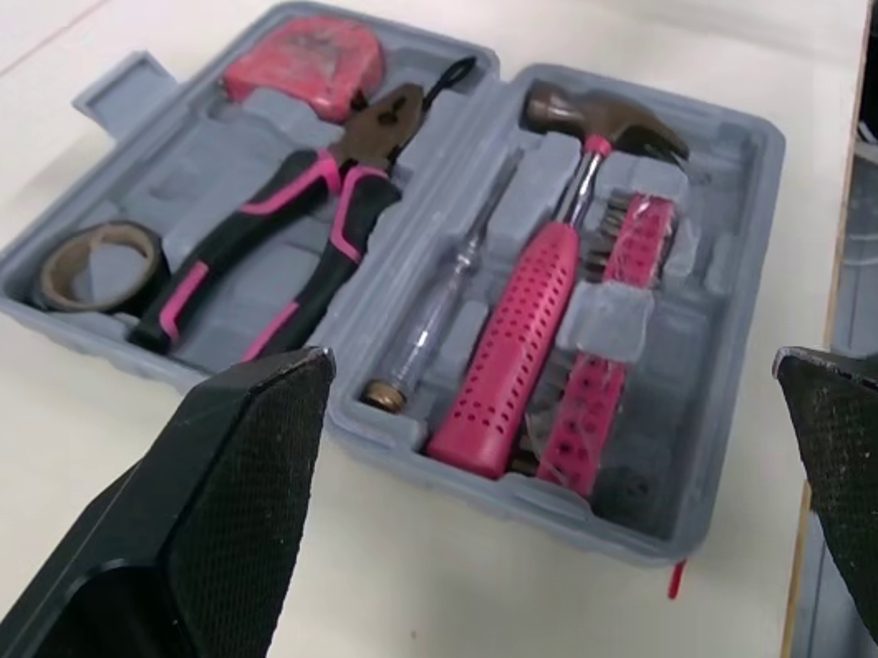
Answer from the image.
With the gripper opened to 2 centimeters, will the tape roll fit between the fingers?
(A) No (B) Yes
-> A
